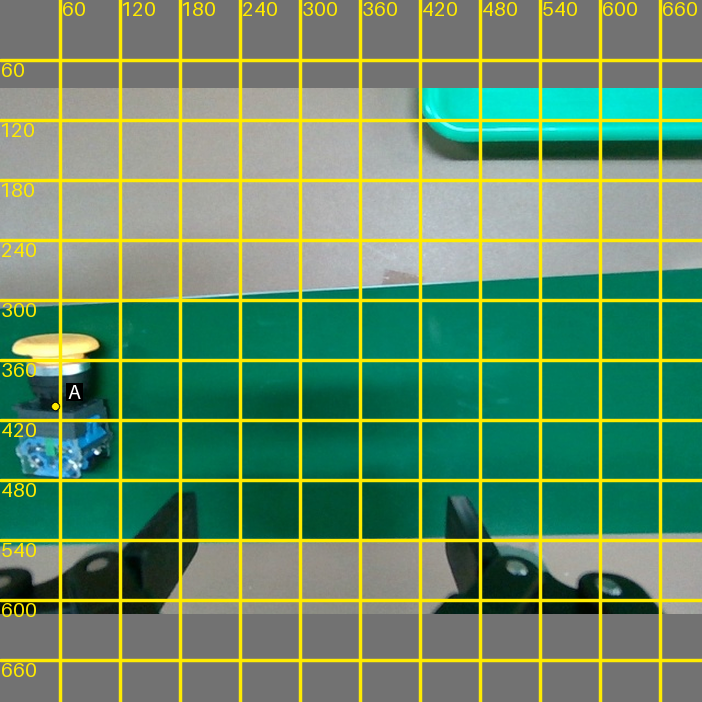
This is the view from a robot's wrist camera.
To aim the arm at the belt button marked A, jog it 15.5 cm to the left and 2.1 cm up.
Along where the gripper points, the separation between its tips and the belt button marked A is 7.5 cm.
